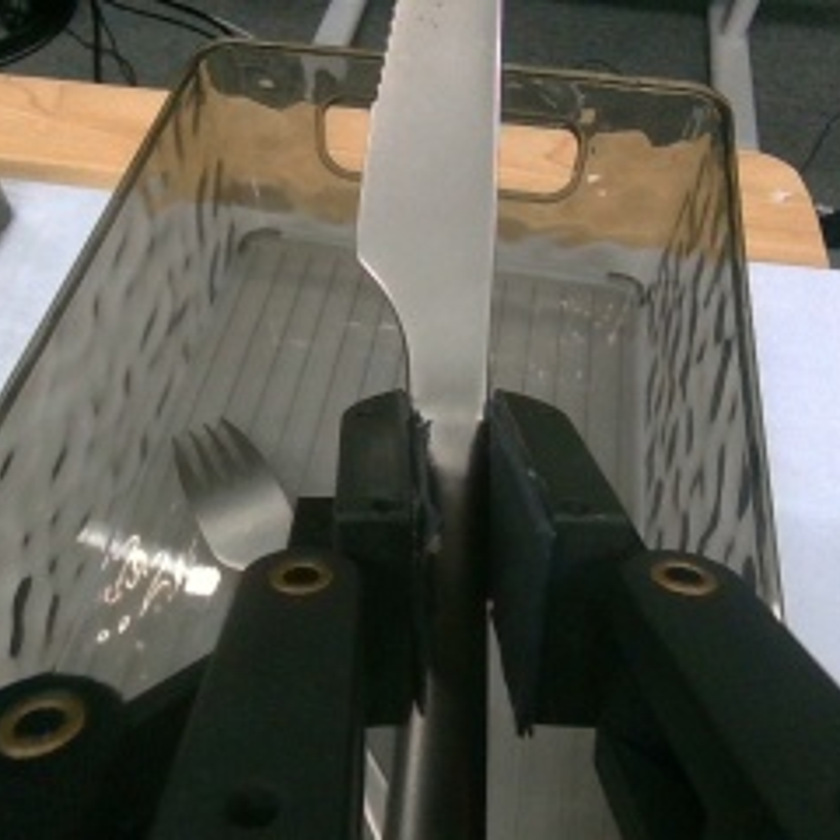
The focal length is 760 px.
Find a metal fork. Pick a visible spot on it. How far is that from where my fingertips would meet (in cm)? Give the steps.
Where the fingertips would meet: at (433, 463), depth ≈ 11.2 cm
Metal fork: at (232, 495), depth ≈ 21.9 cm
Ahead = object depth - fingertip depth = 21.9 - 11.2 = 10.7 cm
Right of the fingertips ≈ -4.9 cm
Down from the fingertips ≈ 1.6 cm
Total distance = √(ahead² + right² + down²) = √(10.7² + (-4.9)² + 1.6²) = 11.9 cm
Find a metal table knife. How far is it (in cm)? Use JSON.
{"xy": [435, 229], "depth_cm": 9.7}
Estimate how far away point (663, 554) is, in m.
0.07
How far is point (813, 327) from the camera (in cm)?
26.7
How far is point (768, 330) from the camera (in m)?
0.27
